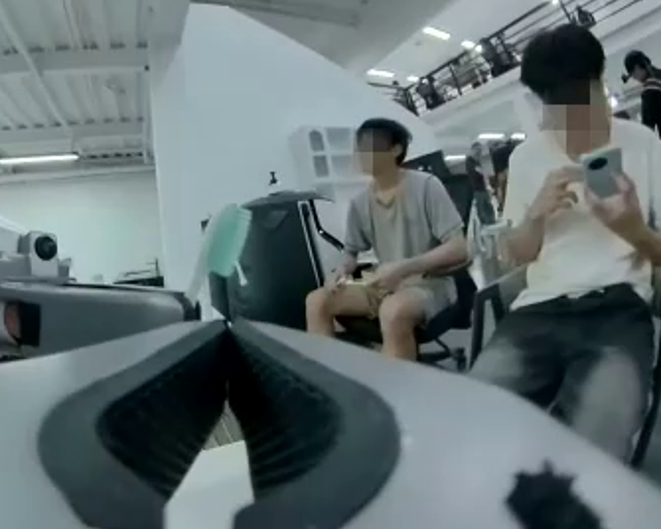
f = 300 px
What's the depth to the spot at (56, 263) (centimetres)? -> 14.7 cm from the camera.
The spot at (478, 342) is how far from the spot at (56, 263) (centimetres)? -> Close to 94.5 cm.
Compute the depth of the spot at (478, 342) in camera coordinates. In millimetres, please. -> About 858 mm.
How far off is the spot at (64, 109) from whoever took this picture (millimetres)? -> About 2129 mm from the camera.
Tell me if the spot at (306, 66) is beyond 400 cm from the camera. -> no
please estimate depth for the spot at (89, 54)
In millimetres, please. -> Maybe 1431 mm.
